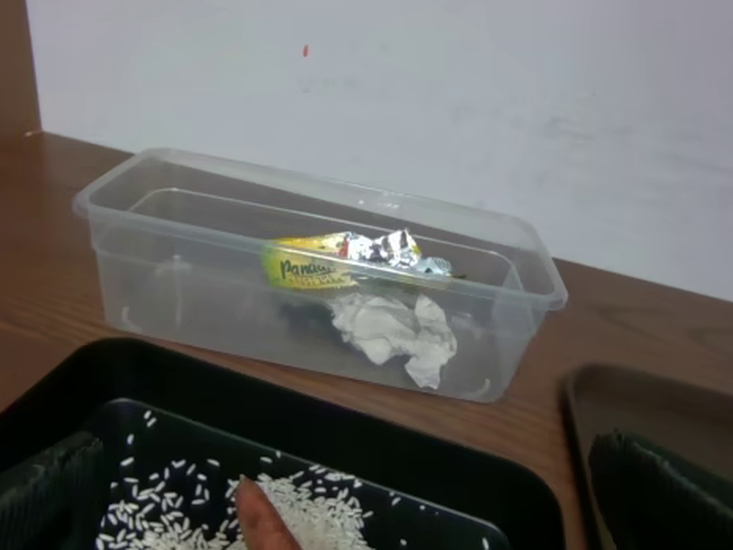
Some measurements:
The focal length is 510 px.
[INFO] depth reading for pixel 718,260: 57.7 cm.
[INFO] pixel 131,131 range from camera: 64.2 cm.
[INFO] real distance pixel 623,118 to pixel 305,193: 34.5 cm.
